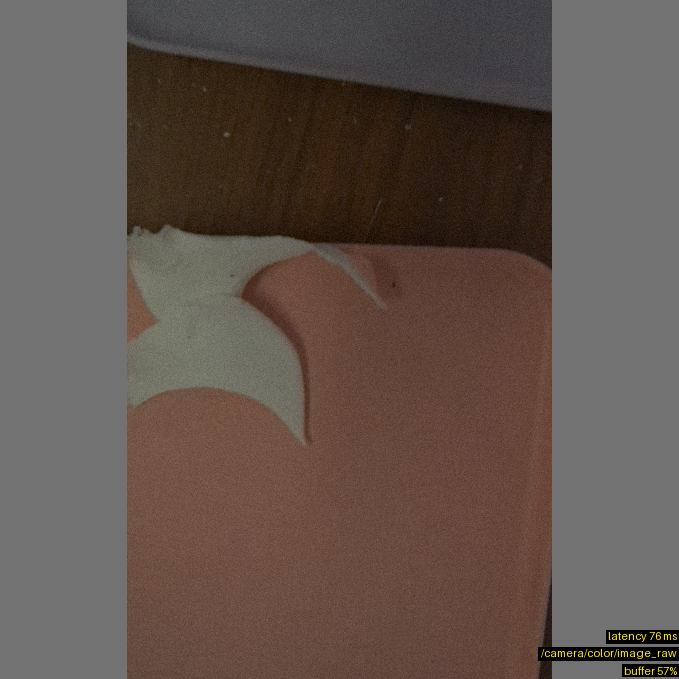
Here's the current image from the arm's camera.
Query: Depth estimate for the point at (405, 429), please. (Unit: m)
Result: roughly 0.251 meters
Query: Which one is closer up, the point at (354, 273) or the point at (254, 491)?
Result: the point at (354, 273)
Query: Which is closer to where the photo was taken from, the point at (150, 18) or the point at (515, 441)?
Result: the point at (150, 18)
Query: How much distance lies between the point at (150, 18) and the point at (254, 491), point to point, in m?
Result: roughly 0.189 meters
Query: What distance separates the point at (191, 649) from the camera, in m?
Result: roughly 0.281 meters
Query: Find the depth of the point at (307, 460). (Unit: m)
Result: roughly 0.255 meters
